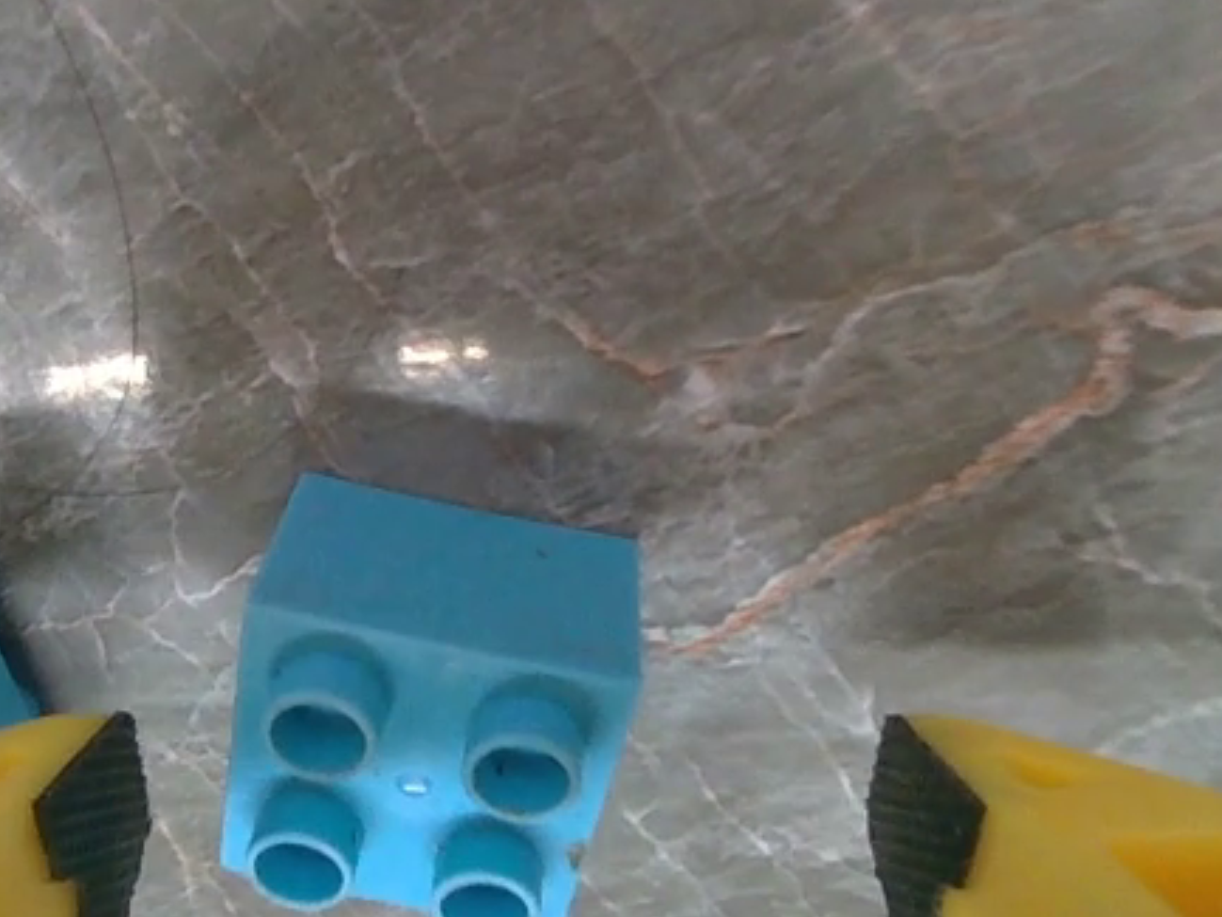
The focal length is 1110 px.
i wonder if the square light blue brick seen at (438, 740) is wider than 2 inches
no
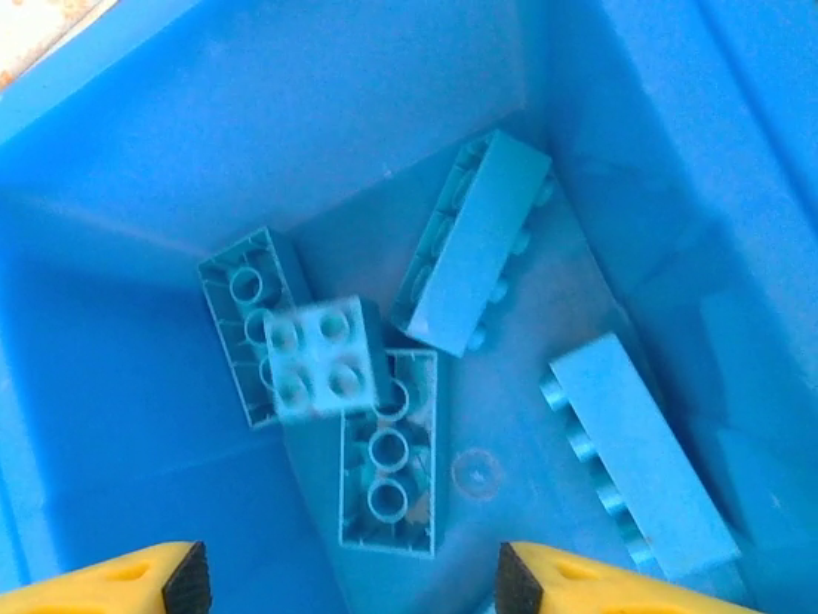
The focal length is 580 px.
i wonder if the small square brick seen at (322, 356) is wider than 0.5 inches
yes
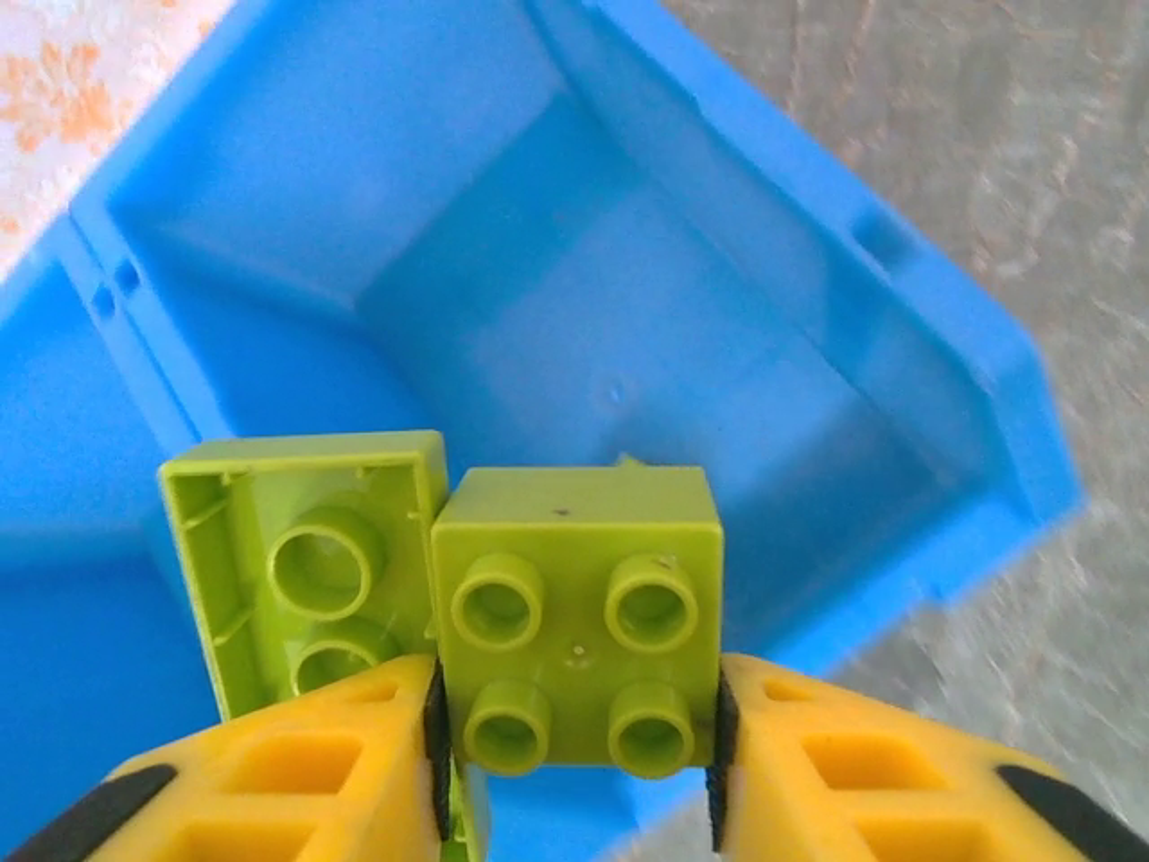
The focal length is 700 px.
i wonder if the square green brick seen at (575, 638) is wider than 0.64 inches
yes
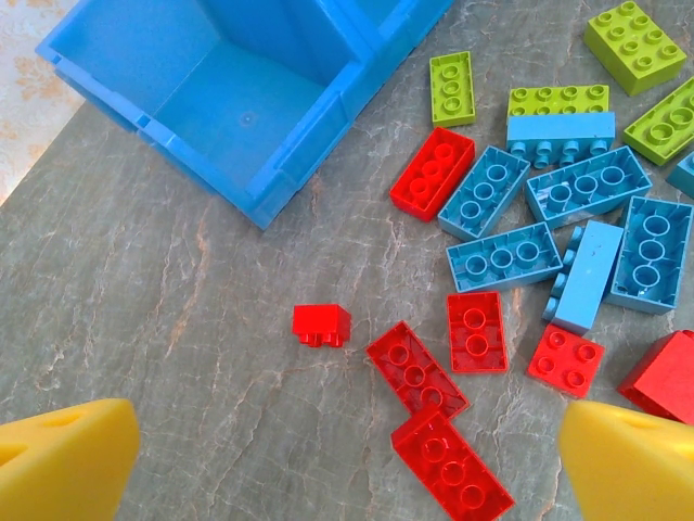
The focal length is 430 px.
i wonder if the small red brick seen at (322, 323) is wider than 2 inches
no
